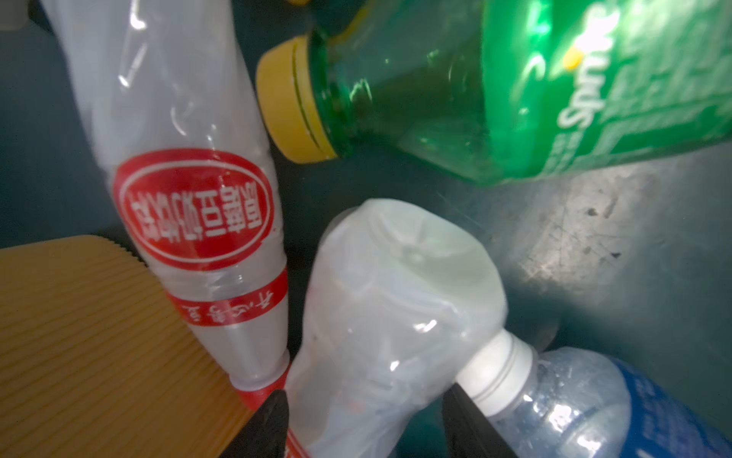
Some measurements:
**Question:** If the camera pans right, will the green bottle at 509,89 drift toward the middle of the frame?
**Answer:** Yes

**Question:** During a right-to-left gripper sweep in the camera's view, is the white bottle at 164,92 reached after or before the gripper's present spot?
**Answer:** After

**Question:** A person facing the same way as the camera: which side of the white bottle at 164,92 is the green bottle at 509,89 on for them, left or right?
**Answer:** Right

